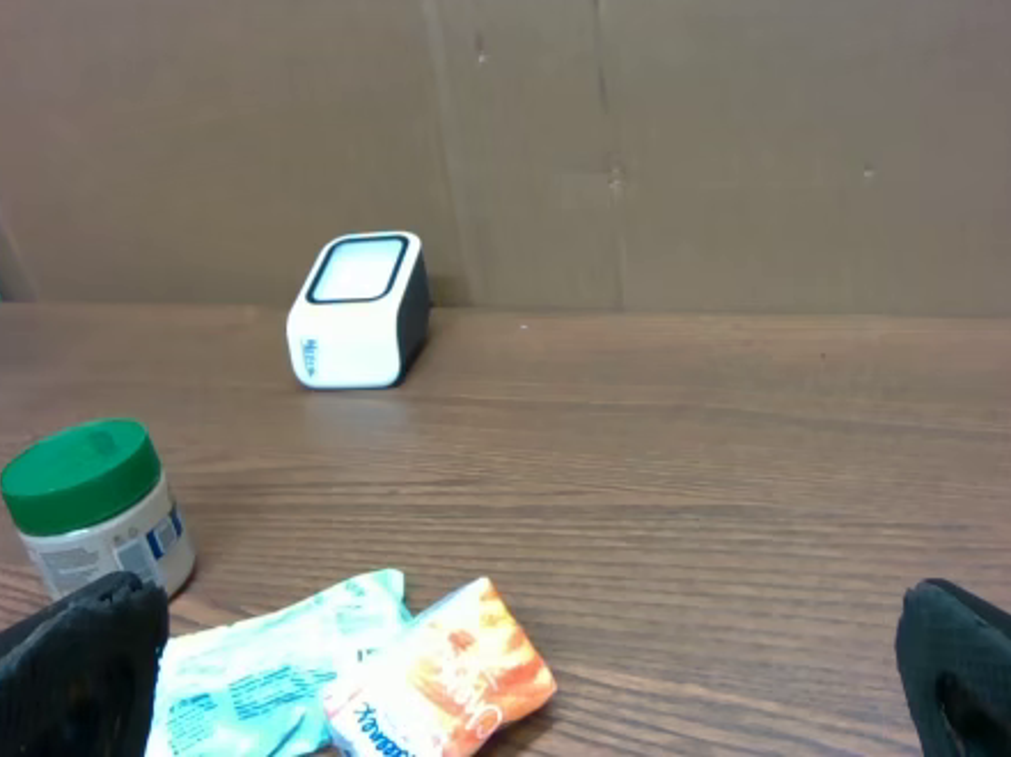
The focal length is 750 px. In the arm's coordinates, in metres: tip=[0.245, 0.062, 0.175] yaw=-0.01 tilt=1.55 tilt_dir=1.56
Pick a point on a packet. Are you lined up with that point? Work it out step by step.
Packet: at (248, 668)
Going straight down, the gripper lands: below the image
Error right in the image: about -0.138 m
Error up in the image: about 0.139 m
Image right, in the arm's axes = (cos(yaw), sin(yaw)) = (cos(-0.01), sin(-0.01)) = (1.000, -0.010)
Image up, in the arm's axes = (-sin(yaw), cos(yaw)) = (0.010, 1.000)
Move = error right * image right + error up * image up = -0.138 * (1.000, -0.010) + 0.139 * (0.010, 1.000) = (-0.137, 0.140) m
Goal = tip + move = (0.245, 0.062) + (-0.137, 0.140) = (0.108, 0.202) m
Distance to move = sqrt((-0.137)^2 + 0.140^2) = 0.196 m
Lined up (within 0.02 m)? 0.196 >= 0.02, so no
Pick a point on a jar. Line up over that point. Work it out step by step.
Jar: at (85, 494)
Going straight down, the gripper lands: below the image
Error right in the image: about -0.227 m
Error up in the image: about 0.203 m
Image right, in the arm's axes = (cos(yaw), sin(yaw)) = (cos(-0.01), sin(-0.01)) = (1.000, -0.010)
Image up, in the arm's axes = (-sin(yaw), cos(yaw)) = (0.010, 1.000)
Move = error right * image right + error up * image up = -0.227 * (1.000, -0.010) + 0.203 * (0.010, 1.000) = (-0.225, 0.205) m
Goal = tip + move = (0.245, 0.062) + (-0.225, 0.205) = (0.020, 0.267) m
Distance to move = sqrt((-0.225)^2 + 0.205^2) = 0.304 m
Lined up already (within 0.02 m)? 0.304 >= 0.02, so no
